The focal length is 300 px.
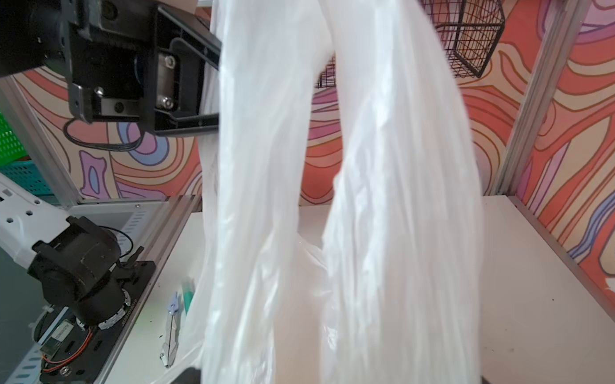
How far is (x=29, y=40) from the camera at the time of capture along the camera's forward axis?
0.232 metres

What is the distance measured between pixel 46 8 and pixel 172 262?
0.410 metres

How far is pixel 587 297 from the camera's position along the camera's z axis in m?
0.423

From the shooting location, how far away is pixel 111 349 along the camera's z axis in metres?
0.422

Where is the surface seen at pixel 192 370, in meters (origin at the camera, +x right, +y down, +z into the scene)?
(-0.034, 0.050, 0.087)

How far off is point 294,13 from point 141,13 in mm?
141

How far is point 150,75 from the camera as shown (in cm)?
19.4

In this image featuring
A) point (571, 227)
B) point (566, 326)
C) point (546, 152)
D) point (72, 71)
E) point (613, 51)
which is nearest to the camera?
point (72, 71)

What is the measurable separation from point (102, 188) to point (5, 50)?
1.841 feet

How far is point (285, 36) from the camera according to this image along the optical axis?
0.080 m

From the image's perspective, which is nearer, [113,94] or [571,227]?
[113,94]

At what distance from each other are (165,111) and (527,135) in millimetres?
691

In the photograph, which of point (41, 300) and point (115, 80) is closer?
point (115, 80)

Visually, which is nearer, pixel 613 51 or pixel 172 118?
pixel 172 118

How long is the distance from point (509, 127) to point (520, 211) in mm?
170

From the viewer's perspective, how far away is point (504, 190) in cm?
67.5

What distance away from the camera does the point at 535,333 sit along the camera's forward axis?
38.4 cm

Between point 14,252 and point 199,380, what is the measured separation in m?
0.413

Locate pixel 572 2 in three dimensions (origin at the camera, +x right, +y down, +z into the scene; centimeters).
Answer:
(44.5, -29.5, 49.2)

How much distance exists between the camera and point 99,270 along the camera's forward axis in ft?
1.331

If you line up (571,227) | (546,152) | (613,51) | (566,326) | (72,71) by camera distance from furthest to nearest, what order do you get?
(546,152) → (571,227) → (613,51) → (566,326) → (72,71)

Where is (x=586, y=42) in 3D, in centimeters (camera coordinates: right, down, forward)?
(47.5, -23.5, 49.1)

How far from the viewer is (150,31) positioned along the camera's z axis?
184 mm
